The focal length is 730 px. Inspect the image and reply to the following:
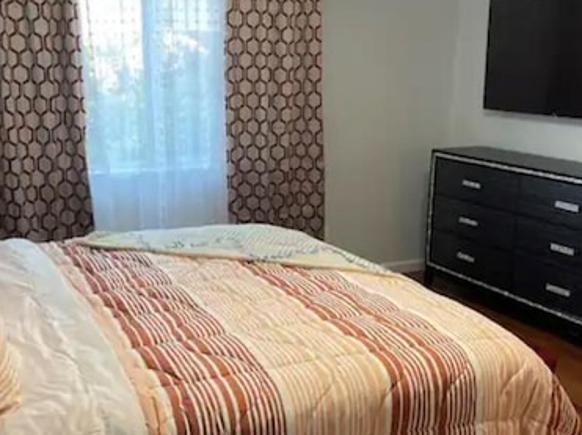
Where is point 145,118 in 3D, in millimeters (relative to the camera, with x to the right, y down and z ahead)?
(-793, -535, 3976)

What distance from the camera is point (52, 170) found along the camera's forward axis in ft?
12.2

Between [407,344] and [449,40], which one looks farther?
[449,40]

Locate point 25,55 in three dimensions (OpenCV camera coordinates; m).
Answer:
(-1.30, -0.79, 3.58)

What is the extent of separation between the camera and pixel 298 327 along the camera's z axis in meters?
2.11

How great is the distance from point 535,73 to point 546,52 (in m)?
0.13

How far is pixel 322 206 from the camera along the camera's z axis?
451 centimetres

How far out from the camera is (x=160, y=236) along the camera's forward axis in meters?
3.14

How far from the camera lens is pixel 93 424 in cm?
157

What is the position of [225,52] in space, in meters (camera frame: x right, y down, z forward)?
(-0.37, -0.91, 4.08)

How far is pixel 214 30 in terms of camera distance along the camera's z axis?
4066 mm

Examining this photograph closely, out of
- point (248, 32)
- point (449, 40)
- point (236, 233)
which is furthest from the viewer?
point (449, 40)

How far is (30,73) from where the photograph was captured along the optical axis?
3.60 meters

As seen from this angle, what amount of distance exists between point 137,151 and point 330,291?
1910 millimetres

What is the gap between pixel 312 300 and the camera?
236 cm

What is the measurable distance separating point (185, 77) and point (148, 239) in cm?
129

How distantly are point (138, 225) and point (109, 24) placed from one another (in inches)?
42.5

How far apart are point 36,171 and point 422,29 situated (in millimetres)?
2569

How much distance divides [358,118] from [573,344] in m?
1.86

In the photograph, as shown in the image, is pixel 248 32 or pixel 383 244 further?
pixel 383 244

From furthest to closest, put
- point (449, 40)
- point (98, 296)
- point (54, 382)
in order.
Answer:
point (449, 40) > point (98, 296) > point (54, 382)

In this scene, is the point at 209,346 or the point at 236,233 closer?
the point at 209,346

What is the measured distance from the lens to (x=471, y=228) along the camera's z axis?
14.1 ft
